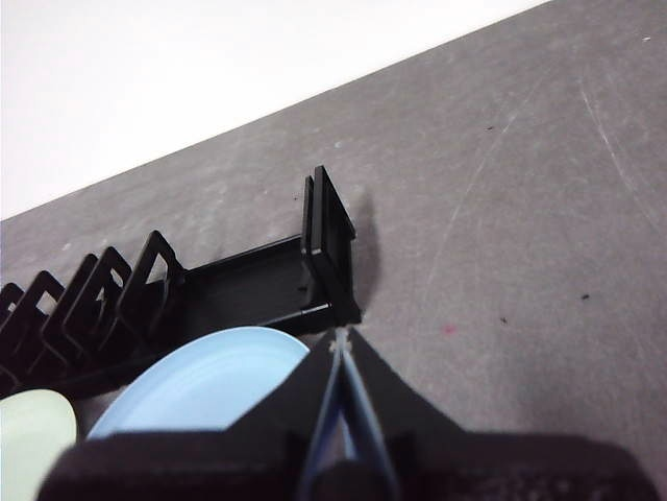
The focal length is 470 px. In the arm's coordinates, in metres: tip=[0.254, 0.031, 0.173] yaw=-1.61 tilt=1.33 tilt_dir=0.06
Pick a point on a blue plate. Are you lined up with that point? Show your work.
Blue plate: at (197, 382)
Where the gripper would land if it went straight down: below the image
Error right in the image ≈ -0.179 m
Error up in the image ≈ 0.148 m
Image right, in the arm's axes = (cos(yaw), sin(yaw)) = (cos(-1.61), sin(-1.61)) = (-0.039, -0.999)
Image up, in the arm's axes = (-sin(yaw), cos(yaw)) = (0.999, -0.039)
Move = error right × image right + error up × image up = -0.179 × (-0.039, -0.999) + 0.148 × (0.999, -0.039) = (0.155, 0.173) m
Target = tip + move = (0.254, 0.031) + (0.155, 0.173) = (0.409, 0.204) m
Length of the move = √(0.155² + 0.173²) = 0.232 m
Lined up (within 0.02 m)? 0.232 ≥ 0.02, so no
